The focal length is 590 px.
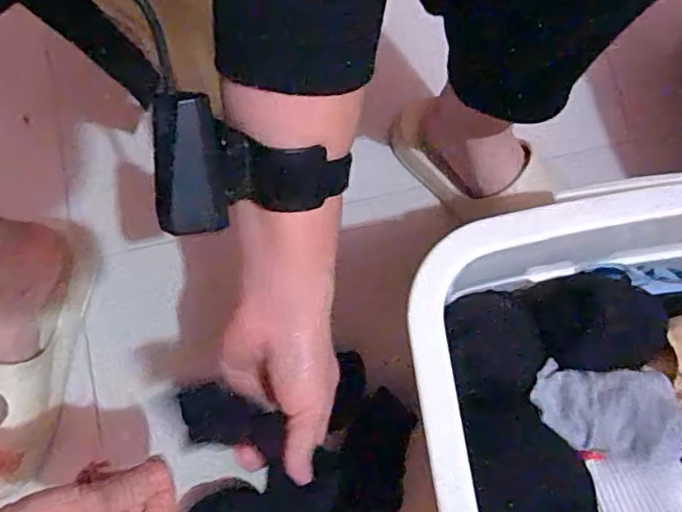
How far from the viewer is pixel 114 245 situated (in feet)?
2.014

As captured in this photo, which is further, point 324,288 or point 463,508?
point 324,288

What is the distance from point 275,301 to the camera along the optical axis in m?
0.346

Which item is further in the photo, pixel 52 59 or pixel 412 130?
pixel 52 59

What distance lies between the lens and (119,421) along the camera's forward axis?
561 millimetres

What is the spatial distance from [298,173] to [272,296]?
7.5cm

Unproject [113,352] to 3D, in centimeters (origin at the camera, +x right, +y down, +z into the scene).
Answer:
(-21.5, 9.3, 58.4)

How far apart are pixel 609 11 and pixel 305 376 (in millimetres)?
269

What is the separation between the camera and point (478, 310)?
0.383 meters

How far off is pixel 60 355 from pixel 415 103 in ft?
1.344

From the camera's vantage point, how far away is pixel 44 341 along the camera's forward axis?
21.60 inches

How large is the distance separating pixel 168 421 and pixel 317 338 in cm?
26.9

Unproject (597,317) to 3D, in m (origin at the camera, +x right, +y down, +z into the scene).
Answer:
(0.166, 0.040, 0.364)

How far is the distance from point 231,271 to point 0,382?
20.9cm

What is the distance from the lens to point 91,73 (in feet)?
2.177

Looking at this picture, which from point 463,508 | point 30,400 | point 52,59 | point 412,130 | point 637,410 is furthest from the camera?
point 52,59

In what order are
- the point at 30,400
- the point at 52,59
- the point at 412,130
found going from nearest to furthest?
the point at 30,400 < the point at 412,130 < the point at 52,59

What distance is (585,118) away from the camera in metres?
0.616

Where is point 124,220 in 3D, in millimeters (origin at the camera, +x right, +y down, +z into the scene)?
(-216, -35, 621)

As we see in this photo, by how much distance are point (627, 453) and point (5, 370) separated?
1.564 feet

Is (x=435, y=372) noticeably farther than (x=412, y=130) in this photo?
No

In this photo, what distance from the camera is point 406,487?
20.28 inches

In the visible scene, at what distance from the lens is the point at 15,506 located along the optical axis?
0.317m
